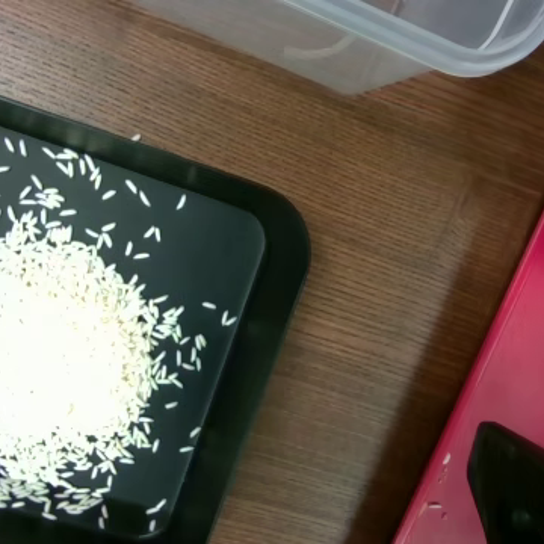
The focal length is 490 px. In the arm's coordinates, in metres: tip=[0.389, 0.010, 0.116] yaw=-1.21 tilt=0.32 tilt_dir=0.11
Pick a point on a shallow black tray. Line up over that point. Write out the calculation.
Shallow black tray: at (281, 259)
Going straight down, the gripper lands at: (211, 309)
Offset right in the picture ≈ 0.030 m
Offset up in the picture ≈ 0.023 m
Picture right, in the arm's axes = (cos(yaw), sin(yaw)) = (cos(-1.21), sin(-1.21)) = (0.353, -0.936)
Picture up, in the arm's axes = (-sin(yaw), cos(yaw)) = (0.936, 0.353)
Move = offset right × picture right + offset up × picture up = 0.030 × (0.353, -0.936) + 0.023 × (0.936, 0.353) = (0.032, -0.020) m
New position = tip + move = (0.389, 0.010) + (0.032, -0.020) = (0.421, -0.010) m
Length of the move = √(0.032² + (-0.020)²) = 0.038 m
Lined up already (within 0.02 m)? 0.038 ≥ 0.02, so no
